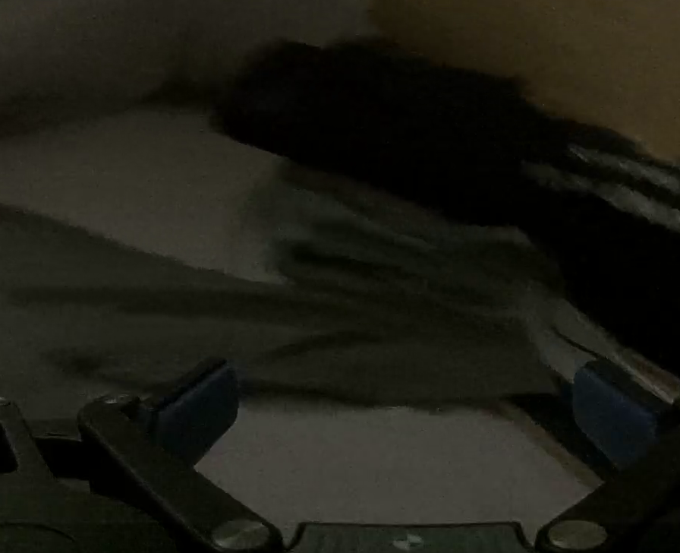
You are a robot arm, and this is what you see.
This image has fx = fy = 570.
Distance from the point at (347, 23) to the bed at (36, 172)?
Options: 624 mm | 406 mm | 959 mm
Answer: 624 mm
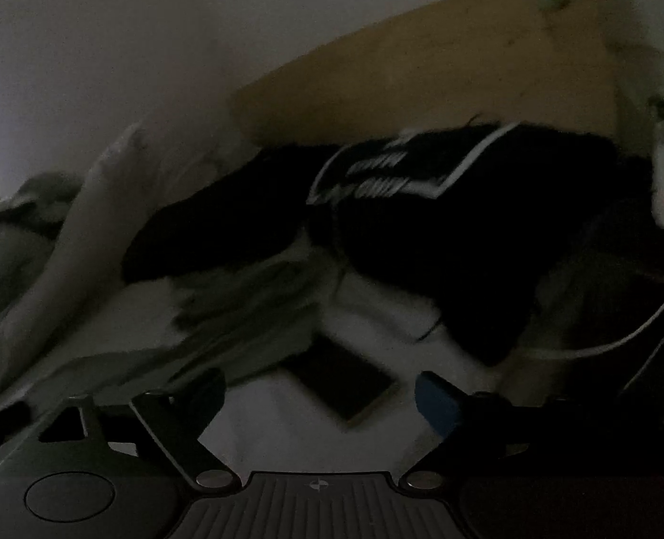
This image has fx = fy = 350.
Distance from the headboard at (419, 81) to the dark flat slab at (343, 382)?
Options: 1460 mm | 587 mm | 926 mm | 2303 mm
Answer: 587 mm
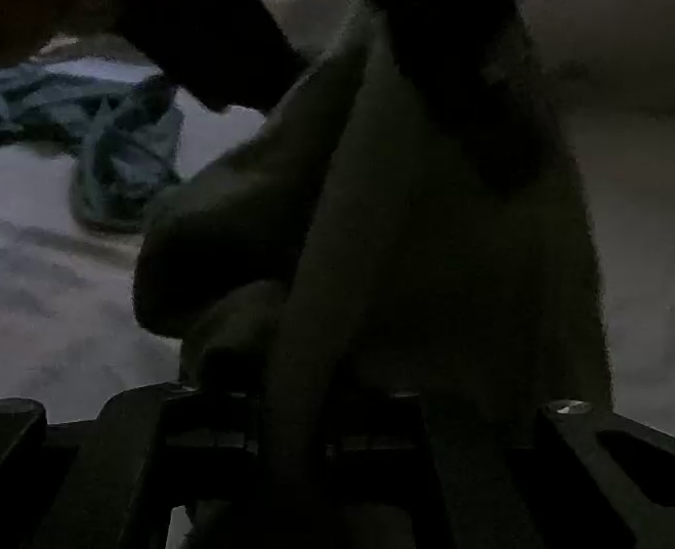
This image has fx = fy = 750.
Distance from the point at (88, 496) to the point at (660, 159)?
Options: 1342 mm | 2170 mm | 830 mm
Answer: 830 mm
